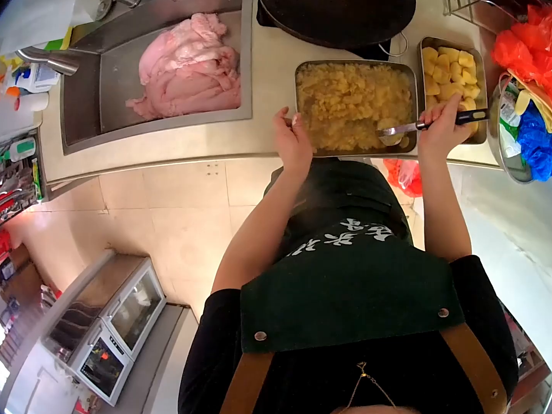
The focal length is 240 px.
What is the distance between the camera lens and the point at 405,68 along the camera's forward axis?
0.384 metres

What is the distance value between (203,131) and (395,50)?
474mm

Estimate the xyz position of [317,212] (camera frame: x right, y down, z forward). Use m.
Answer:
(0.078, 0.011, 0.441)

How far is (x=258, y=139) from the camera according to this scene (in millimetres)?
500

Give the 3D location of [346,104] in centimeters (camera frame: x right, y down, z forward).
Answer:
(13.8, -20.9, 43.2)

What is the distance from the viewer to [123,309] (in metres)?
1.375

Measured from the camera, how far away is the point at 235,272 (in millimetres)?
324

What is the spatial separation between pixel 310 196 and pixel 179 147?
0.326 m

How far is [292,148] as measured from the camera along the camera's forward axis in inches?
16.55

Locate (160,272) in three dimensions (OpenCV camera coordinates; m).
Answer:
(-0.917, 0.499, 1.650)

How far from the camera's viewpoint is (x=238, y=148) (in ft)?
1.680

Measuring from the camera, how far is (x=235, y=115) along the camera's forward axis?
0.483m

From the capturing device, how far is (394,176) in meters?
1.039

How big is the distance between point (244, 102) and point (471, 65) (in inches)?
22.01

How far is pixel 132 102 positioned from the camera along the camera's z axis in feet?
2.082
